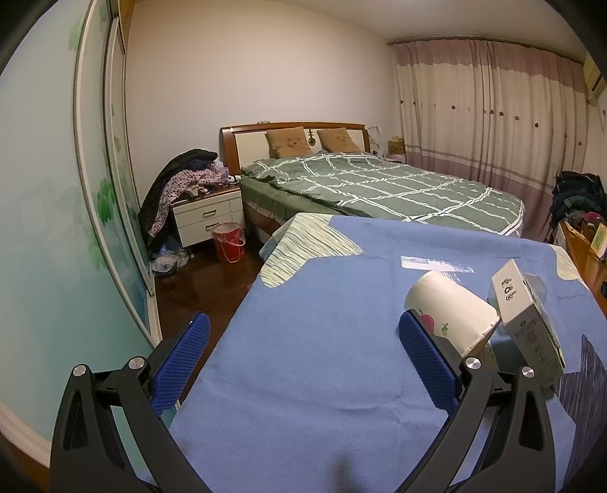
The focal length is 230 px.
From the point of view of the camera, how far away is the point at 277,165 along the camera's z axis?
6.148 feet

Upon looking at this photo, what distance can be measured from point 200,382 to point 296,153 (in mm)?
2208

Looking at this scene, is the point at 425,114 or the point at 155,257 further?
the point at 425,114

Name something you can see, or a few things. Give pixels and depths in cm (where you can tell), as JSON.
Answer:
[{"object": "white bedside cabinet", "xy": [209, 216], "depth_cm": 174.5}, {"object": "white carton box", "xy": [531, 322]}, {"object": "blue cloth", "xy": [323, 341], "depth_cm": 20.0}, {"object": "red bucket", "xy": [228, 243], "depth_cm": 170.1}, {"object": "white paper cup", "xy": [452, 315], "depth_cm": 16.2}, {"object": "green checked cover", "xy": [379, 186], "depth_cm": 147.2}]

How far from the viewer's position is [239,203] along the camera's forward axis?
1.858 meters

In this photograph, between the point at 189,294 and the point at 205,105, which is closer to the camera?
the point at 189,294

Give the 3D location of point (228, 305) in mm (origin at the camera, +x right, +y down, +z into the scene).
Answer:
(-444, 334, 1359)

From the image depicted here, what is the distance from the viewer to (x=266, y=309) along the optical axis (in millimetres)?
240

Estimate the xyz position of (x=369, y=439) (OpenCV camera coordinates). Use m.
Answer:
(0.046, 0.129, 0.115)

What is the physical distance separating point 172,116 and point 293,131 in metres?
1.194

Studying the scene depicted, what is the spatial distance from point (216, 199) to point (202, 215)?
165mm

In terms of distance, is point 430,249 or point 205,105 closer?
point 430,249

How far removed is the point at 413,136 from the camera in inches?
109.26

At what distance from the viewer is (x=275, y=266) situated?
31.4 centimetres

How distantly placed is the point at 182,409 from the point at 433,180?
2.111 metres

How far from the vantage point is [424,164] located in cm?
278.6

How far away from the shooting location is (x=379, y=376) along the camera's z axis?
6.36 inches

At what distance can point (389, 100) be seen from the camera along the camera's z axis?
109.73 inches
